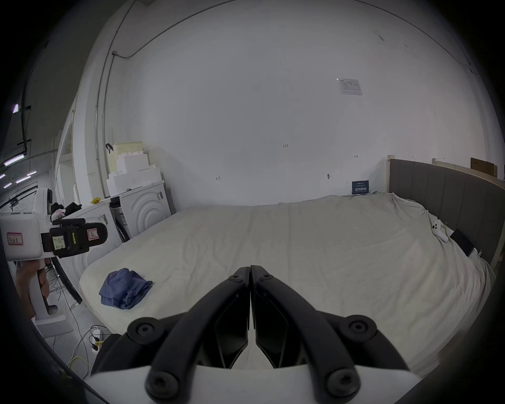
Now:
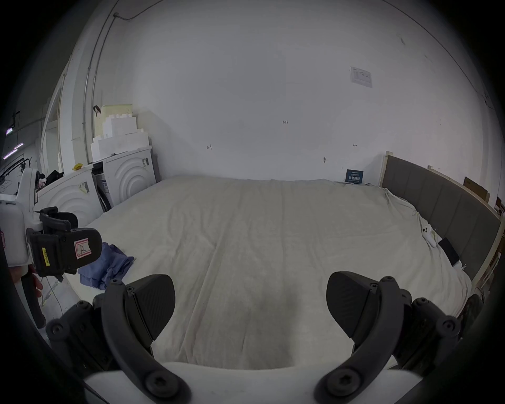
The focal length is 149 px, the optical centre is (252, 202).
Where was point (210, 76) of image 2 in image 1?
[210, 111]
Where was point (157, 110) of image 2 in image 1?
[166, 147]
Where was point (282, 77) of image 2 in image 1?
[276, 103]
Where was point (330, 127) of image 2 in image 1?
[328, 143]
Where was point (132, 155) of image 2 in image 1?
[147, 190]
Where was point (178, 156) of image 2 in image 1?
[190, 188]
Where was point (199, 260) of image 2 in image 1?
[211, 282]
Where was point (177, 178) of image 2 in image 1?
[190, 209]
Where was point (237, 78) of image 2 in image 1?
[235, 110]
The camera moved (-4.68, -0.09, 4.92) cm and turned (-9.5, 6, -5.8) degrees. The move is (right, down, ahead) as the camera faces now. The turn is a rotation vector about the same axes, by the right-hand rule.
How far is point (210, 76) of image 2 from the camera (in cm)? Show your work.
In image 1: (210, 111)
Lens distortion: too large to triangulate
Depth ≈ 94.3 cm
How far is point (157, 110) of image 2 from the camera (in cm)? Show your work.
In image 1: (166, 147)
Lens distortion: too large to triangulate
Depth ≈ 111.4 cm
